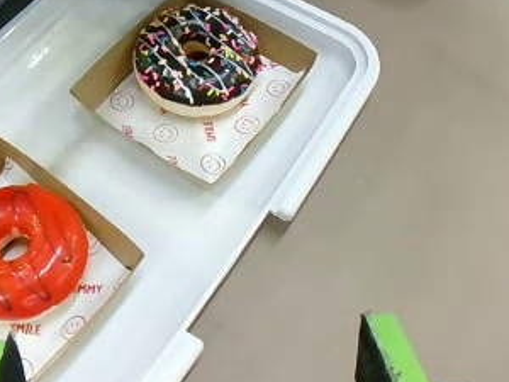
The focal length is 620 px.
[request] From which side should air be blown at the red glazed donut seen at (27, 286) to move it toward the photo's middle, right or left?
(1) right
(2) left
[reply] 2
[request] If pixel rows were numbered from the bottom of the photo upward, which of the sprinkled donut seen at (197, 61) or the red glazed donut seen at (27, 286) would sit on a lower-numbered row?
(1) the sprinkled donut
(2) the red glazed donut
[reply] 2
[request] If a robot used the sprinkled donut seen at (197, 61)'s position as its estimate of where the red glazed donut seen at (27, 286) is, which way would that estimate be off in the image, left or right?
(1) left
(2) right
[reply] 2
